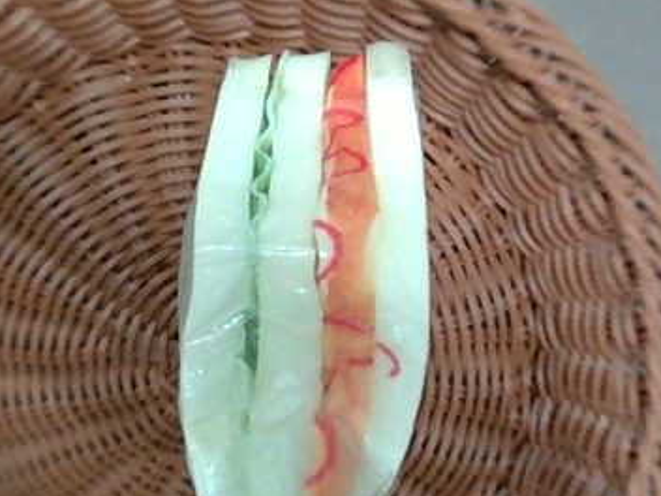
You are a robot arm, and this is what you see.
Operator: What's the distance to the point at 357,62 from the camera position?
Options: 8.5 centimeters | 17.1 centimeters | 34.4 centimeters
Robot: 17.1 centimeters
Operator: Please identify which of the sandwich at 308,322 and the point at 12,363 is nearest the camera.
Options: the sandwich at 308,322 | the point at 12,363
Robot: the sandwich at 308,322
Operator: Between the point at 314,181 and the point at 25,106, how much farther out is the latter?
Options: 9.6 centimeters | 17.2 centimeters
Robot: 9.6 centimeters
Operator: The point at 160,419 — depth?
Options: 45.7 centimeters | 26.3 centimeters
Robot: 26.3 centimeters
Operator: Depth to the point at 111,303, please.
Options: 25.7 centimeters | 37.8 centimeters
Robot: 25.7 centimeters
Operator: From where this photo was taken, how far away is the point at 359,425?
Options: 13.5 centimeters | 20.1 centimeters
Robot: 13.5 centimeters
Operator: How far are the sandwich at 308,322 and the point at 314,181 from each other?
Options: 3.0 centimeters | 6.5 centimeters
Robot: 3.0 centimeters
